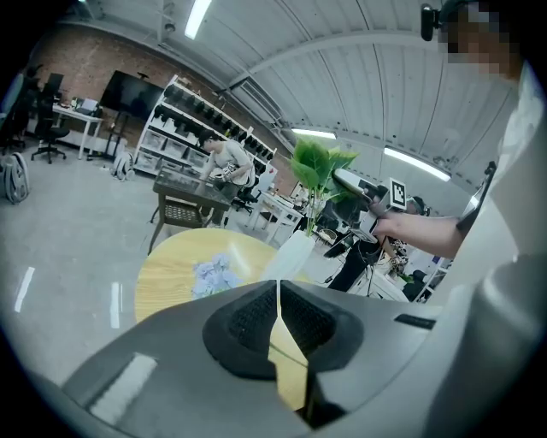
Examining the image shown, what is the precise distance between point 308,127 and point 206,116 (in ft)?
8.285

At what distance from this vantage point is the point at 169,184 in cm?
76.3

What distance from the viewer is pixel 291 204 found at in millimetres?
2426

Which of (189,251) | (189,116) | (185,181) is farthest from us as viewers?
(189,116)

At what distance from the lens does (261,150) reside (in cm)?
328.2

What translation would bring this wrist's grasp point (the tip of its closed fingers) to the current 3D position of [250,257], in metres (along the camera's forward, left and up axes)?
(0.362, 0.102, -0.100)

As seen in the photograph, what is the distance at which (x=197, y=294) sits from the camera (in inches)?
6.28

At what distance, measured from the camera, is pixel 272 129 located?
11.662ft

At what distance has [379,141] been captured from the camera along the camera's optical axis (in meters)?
1.917

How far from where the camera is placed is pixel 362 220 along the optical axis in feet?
0.832

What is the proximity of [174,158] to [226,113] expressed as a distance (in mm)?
1778

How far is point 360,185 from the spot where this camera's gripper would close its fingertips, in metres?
0.256

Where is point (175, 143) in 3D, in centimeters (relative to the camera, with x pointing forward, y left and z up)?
(194.8, 195.8, 145.4)

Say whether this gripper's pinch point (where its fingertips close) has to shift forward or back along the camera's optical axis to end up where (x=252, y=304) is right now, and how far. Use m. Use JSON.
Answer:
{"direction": "back", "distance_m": 0.031}

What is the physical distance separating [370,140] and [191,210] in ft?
10.761

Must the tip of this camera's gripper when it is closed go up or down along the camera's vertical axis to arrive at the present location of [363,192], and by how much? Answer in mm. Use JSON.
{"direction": "up", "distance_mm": 107}

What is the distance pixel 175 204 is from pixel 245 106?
3.323 m

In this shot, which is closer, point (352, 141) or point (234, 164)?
point (234, 164)

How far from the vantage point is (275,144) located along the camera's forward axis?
13.403 feet

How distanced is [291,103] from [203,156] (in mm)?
2325

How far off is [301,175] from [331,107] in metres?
2.840

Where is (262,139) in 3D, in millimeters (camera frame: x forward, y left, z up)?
(3716, 408, 2454)

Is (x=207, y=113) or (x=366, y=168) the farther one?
(x=366, y=168)

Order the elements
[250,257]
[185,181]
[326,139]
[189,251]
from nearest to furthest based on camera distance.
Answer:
[189,251] < [250,257] < [185,181] < [326,139]

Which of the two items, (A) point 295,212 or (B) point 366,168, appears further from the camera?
(B) point 366,168

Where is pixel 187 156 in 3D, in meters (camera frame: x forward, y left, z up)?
(2.226, 1.821, 1.252)

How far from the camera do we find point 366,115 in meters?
1.603
